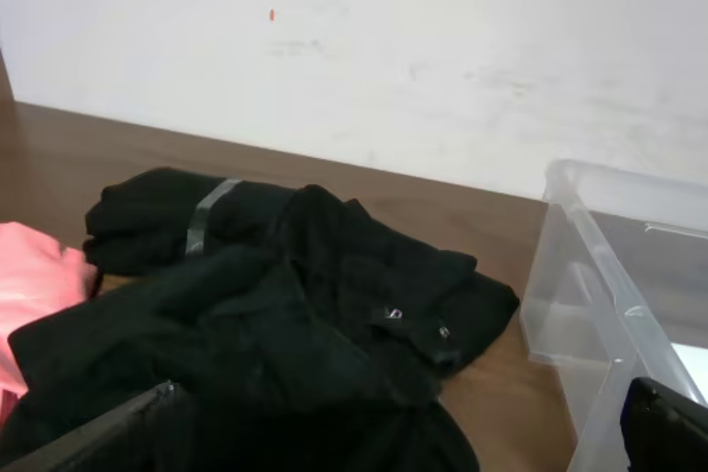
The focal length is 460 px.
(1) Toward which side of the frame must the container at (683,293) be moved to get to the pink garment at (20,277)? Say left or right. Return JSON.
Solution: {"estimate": "left"}
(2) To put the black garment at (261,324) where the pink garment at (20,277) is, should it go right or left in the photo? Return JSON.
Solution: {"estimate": "left"}
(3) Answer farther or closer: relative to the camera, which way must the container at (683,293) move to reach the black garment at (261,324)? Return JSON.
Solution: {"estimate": "closer"}
